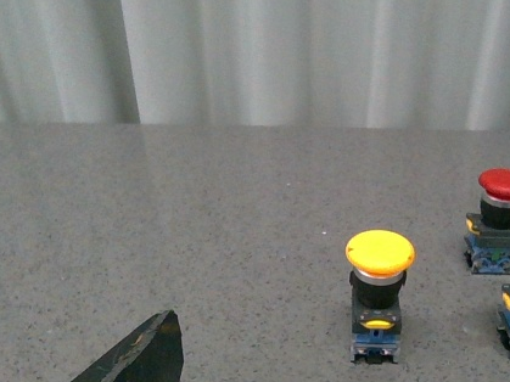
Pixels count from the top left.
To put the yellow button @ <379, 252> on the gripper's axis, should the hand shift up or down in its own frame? down
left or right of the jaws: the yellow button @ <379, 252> right
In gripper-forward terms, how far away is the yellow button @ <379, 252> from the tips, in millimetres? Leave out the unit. 145
